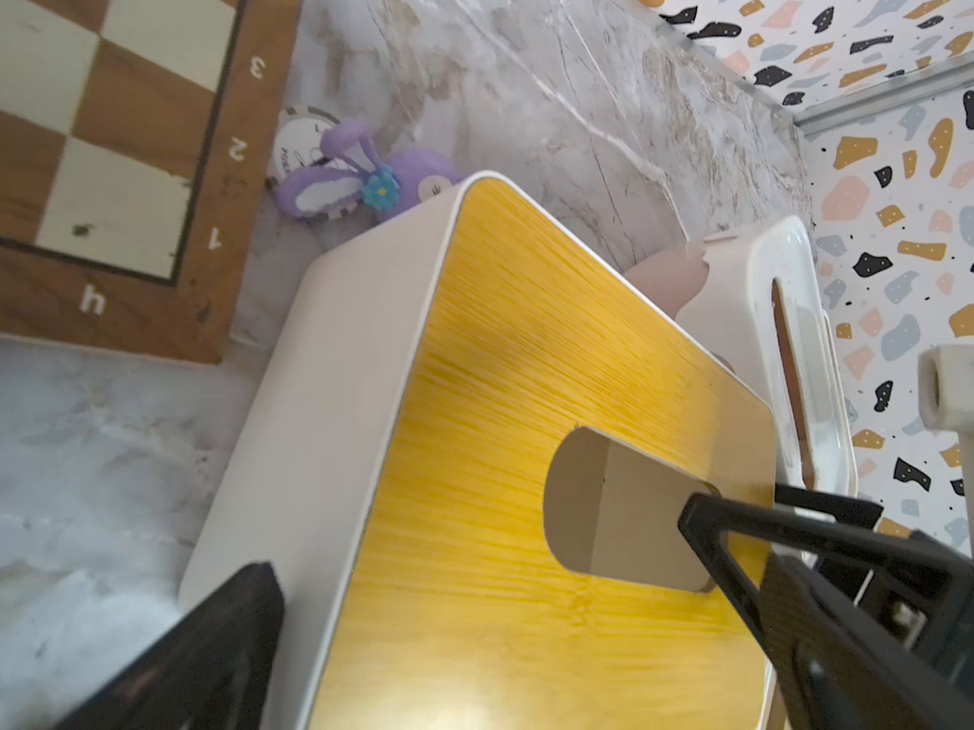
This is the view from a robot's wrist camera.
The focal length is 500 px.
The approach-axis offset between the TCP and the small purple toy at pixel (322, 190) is 0.105 metres.
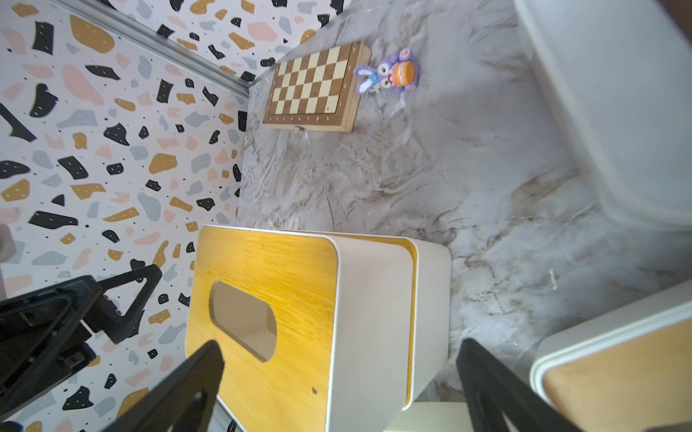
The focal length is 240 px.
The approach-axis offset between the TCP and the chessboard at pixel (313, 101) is 0.388 metres.
